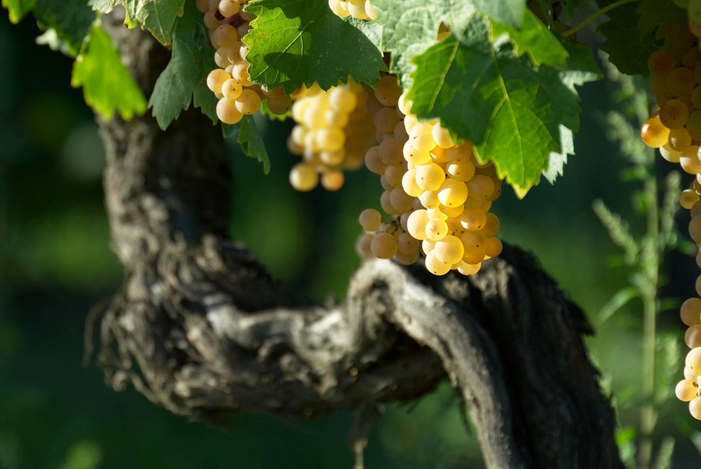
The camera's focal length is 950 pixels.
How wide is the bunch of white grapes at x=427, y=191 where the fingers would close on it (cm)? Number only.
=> 8.2
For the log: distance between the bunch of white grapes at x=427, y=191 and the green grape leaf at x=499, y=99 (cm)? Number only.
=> 7.9
